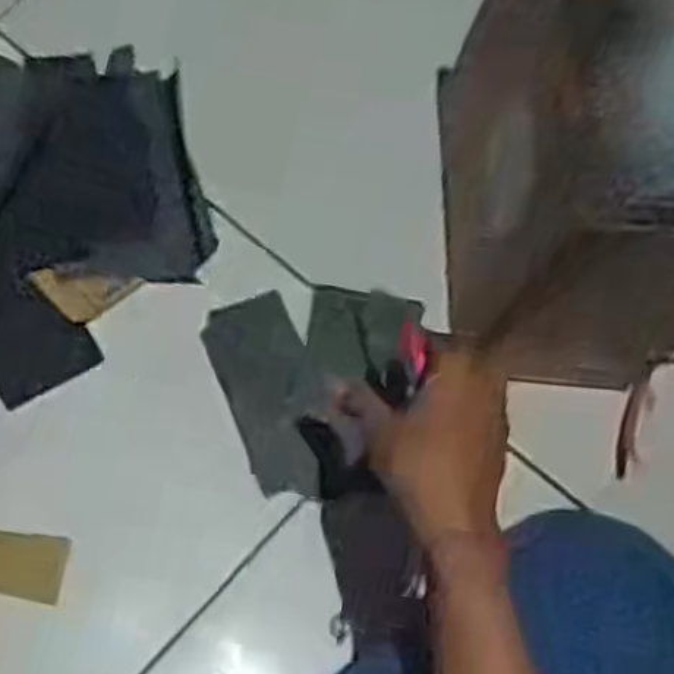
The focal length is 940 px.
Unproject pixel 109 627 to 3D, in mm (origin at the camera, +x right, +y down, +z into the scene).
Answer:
(-134, 172, 524)

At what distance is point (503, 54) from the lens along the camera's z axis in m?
0.61

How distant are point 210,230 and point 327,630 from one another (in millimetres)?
272

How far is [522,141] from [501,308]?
0.09m

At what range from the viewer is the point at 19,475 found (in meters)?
0.56

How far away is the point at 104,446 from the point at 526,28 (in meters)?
0.34

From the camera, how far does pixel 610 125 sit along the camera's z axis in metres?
0.53

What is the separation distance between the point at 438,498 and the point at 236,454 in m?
0.18

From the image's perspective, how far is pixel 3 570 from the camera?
52.1 centimetres

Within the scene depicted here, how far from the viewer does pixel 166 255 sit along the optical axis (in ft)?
2.05

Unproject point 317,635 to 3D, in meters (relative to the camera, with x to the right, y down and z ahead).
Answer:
(-0.011, 0.177, 0.544)

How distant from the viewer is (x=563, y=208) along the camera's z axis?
1.790 ft

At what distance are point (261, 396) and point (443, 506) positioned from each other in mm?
194

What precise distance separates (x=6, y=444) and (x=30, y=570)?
8.5 centimetres

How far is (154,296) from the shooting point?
61.8cm

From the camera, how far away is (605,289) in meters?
0.54

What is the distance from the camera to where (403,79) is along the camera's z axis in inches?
33.58

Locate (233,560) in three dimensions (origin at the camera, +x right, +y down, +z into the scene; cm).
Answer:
(-6.3, 13.6, 55.7)
